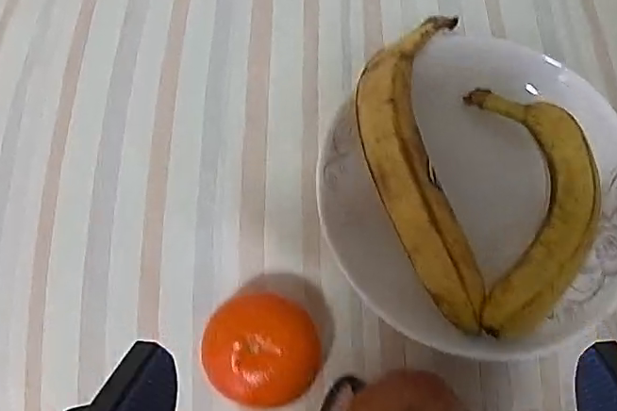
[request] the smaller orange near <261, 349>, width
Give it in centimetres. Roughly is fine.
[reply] about 6 cm
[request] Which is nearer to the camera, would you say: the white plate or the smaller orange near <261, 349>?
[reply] the smaller orange
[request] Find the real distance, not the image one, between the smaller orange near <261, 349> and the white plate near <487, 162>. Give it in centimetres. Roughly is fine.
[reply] about 19 cm
